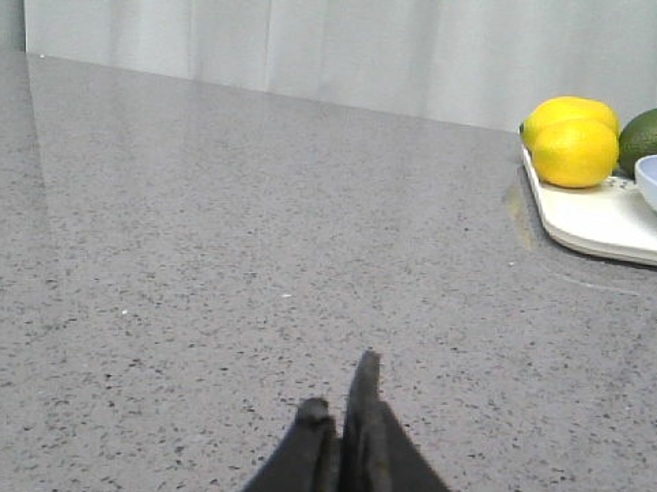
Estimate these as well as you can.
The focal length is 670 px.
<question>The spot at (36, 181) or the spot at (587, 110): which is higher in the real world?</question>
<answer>It's the spot at (587, 110).</answer>
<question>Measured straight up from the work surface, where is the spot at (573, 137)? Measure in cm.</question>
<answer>It's 4.3 cm up.</answer>
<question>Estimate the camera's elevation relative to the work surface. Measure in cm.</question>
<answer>It's 15.1 cm up.</answer>
